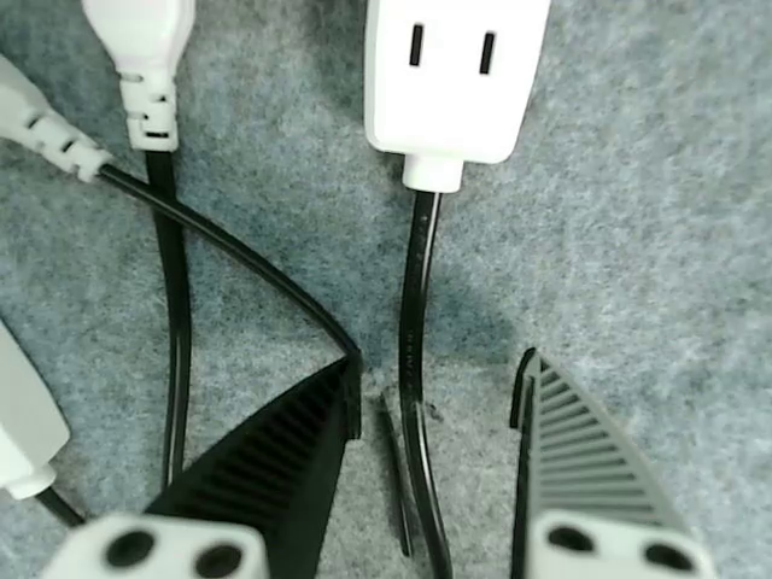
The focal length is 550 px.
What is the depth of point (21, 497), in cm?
14.3
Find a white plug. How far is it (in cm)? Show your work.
Position in the image: (449, 65)
Edges: (366, 96), (527, 96)
Apparent size = 527 - 366 = 161 px
Real size: about 2.8 cm
Distance from the camera = focal length * real size / apparent size = 550 * 2.8 / 161 = 9.6 cm
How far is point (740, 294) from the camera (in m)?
0.120
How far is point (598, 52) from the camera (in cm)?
10.9
